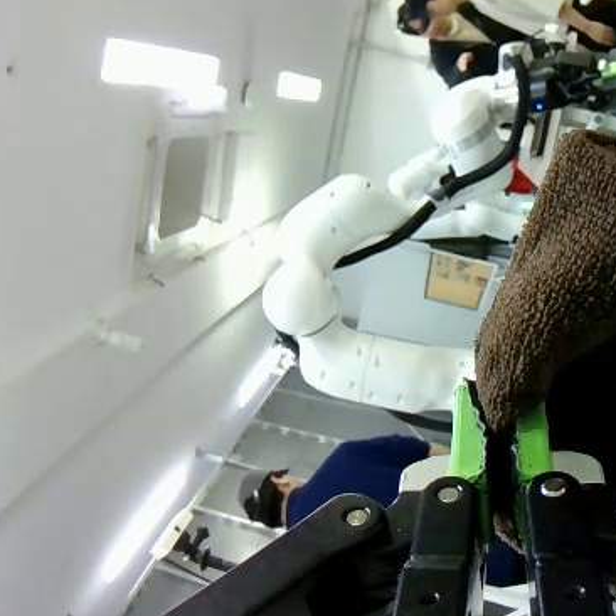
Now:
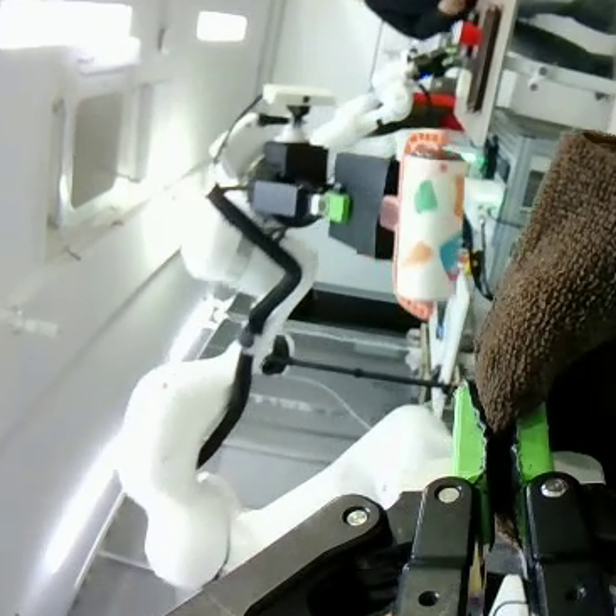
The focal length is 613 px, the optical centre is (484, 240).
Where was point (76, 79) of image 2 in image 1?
[168, 119]
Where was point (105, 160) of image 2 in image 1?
[190, 199]
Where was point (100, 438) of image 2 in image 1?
[167, 460]
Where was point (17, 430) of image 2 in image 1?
[91, 437]
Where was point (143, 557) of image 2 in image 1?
[199, 573]
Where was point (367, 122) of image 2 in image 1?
[439, 168]
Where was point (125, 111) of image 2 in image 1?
[210, 156]
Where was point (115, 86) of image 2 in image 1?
[202, 131]
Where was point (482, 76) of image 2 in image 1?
[543, 128]
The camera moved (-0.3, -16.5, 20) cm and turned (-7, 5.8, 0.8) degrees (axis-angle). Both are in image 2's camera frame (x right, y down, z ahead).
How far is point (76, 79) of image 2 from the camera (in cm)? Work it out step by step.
Match in image 1: (168, 119)
Lens distortion: too large to triangulate
Depth ≈ 220.3 cm
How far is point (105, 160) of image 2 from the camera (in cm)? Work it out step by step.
Match in image 1: (190, 199)
Lens distortion: too large to triangulate
Depth ≈ 262.3 cm
